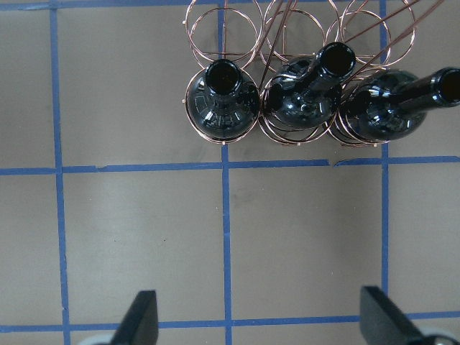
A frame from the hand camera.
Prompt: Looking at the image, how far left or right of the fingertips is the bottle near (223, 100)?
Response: Should be 1.9 cm left.

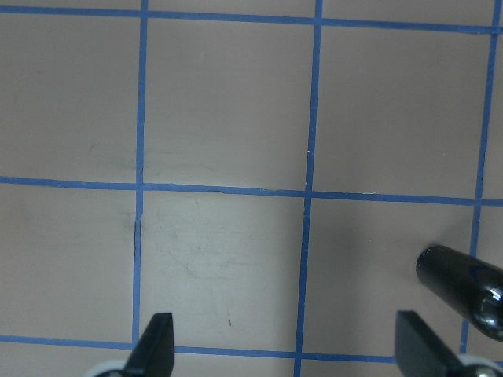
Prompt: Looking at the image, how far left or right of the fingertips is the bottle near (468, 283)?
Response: Should be 22.5 cm right.

